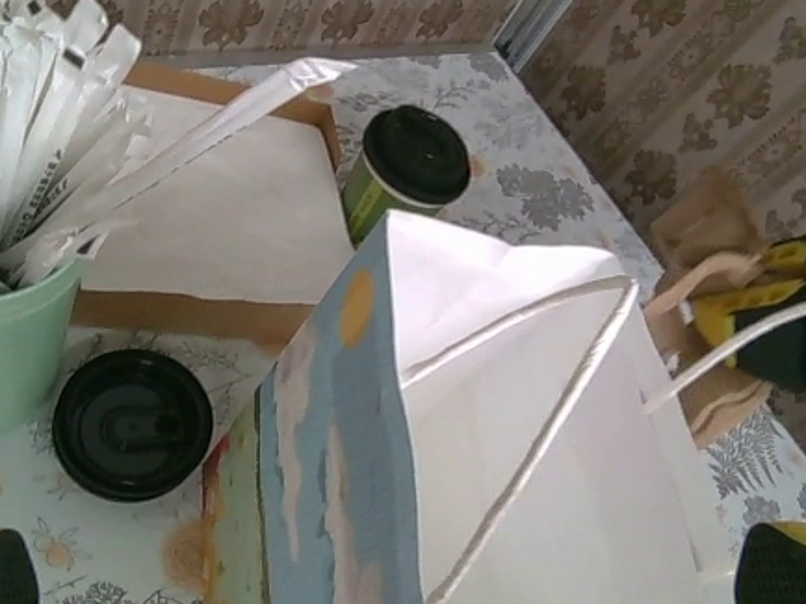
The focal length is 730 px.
right or left: to end up in the horizontal centre of the frame, which way does the black lid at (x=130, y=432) move?
Answer: right
Is the black lid too wide for a 20 cm grip?
Answer: no
